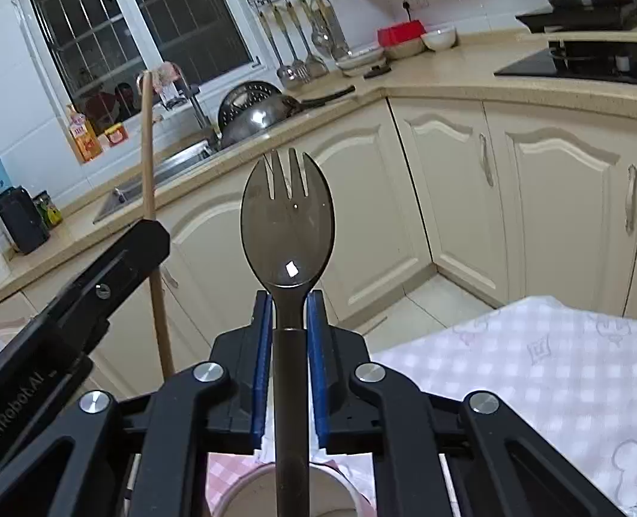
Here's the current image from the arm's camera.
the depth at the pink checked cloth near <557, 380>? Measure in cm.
Somewhere near 24.8 cm.
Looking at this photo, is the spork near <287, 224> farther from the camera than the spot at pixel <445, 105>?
no
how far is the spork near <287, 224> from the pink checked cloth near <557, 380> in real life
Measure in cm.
Straight line: 26.7 cm.
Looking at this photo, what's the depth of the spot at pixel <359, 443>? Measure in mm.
I'd estimate 73 mm.
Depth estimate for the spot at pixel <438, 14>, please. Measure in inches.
Estimated at 51.0 in.
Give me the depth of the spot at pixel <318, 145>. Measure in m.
The depth is 1.054 m.
